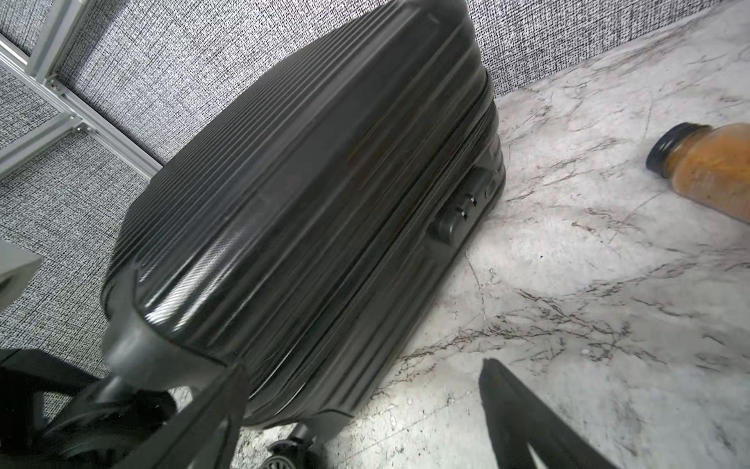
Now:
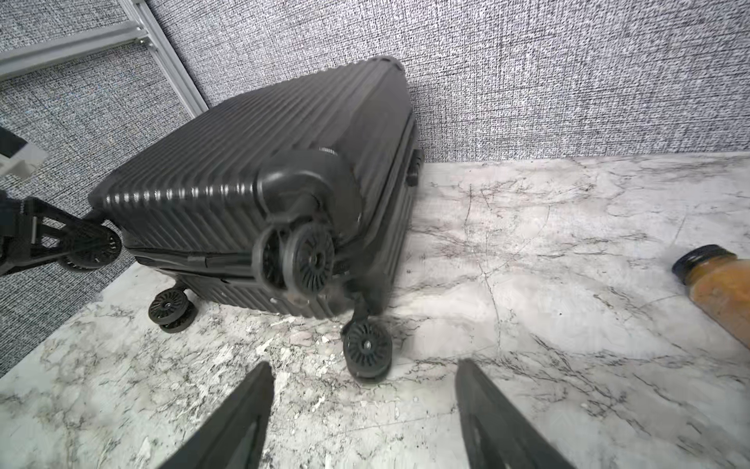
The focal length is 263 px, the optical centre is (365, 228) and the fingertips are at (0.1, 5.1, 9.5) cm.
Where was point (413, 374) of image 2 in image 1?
[403, 373]
